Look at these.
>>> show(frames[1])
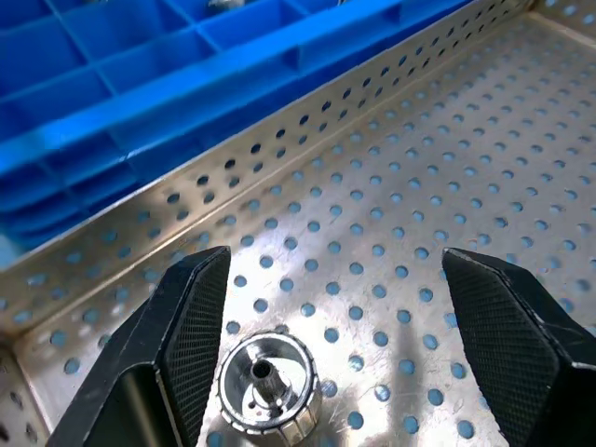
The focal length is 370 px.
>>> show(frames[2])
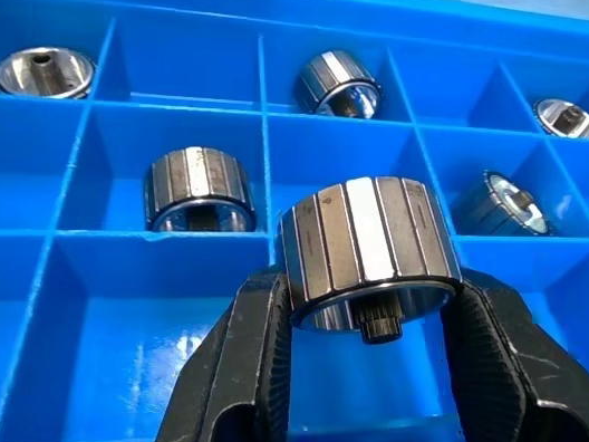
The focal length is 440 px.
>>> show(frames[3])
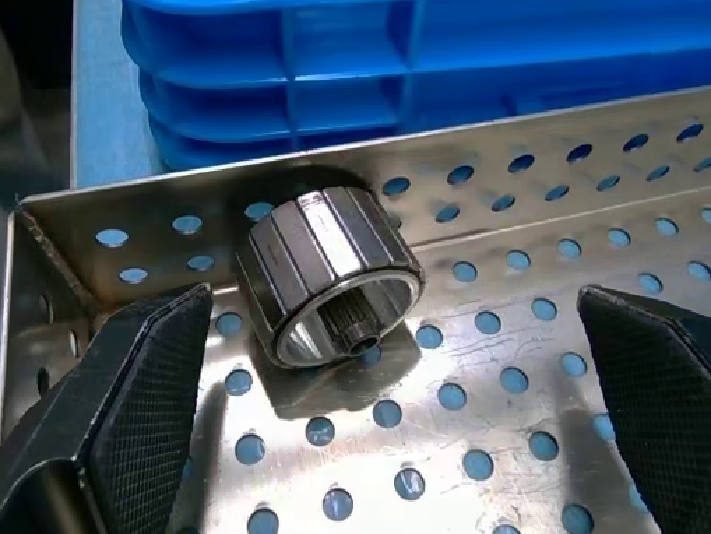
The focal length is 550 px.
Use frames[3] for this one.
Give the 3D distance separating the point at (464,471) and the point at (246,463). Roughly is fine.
4 centimeters
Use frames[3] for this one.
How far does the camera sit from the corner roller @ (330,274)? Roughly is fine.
10 centimeters
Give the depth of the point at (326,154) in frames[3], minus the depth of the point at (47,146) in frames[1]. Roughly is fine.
-3 centimeters
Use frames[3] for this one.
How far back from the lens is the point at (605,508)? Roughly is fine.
11 centimeters
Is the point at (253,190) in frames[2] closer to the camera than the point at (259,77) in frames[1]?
Yep
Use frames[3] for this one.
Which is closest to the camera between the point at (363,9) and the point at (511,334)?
The point at (363,9)
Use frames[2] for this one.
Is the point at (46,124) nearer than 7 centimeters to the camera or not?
Nope
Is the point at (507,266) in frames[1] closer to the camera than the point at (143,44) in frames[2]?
Yep
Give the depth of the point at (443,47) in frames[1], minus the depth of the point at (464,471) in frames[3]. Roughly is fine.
13 centimeters
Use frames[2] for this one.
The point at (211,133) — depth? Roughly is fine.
14 centimeters
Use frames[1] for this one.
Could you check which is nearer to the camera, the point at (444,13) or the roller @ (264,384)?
The roller @ (264,384)
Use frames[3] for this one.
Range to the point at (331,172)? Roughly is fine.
11 centimeters
